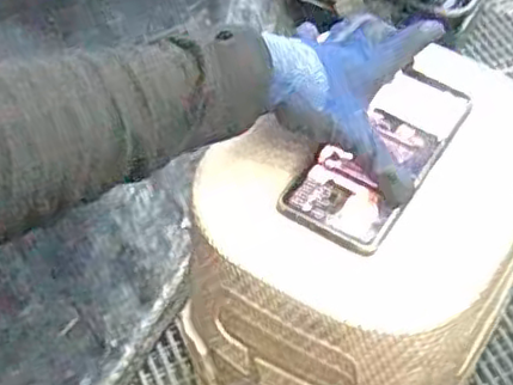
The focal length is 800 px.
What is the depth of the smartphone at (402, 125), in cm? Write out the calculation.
Opposite edges: (428, 77), (321, 236)
Actual span across the line of sight ≈ 14.0 cm
Span in pixels = √((428 - 321)² + (236 - 77)²) = 192 px
Depth = focal length · actual span / span in pixels = 800 · 14.0 / 192 = 58.3 cm
